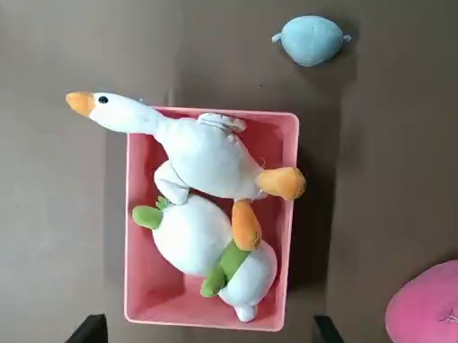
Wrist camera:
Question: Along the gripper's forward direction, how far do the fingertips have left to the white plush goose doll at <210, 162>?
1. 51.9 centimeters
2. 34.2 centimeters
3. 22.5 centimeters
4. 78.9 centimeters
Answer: 2

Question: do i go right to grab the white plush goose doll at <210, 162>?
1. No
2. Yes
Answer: 1

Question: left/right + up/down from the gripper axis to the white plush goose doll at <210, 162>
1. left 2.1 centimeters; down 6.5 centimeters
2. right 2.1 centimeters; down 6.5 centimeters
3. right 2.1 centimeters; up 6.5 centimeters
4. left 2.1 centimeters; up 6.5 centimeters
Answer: 4

